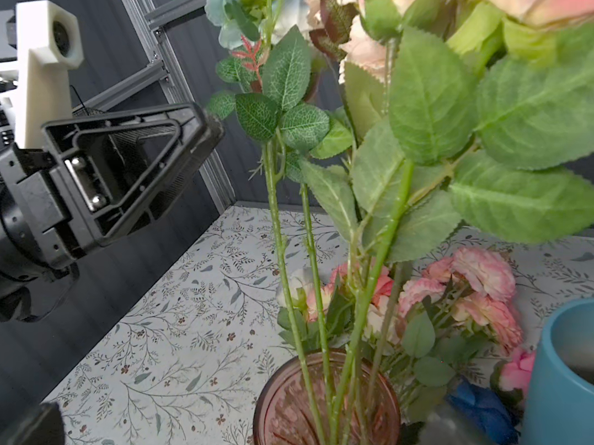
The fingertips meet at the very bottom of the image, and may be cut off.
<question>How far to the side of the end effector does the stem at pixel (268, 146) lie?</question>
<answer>0.5in to the right.</answer>
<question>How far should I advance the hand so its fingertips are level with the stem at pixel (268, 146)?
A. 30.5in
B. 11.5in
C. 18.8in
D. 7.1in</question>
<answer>D</answer>
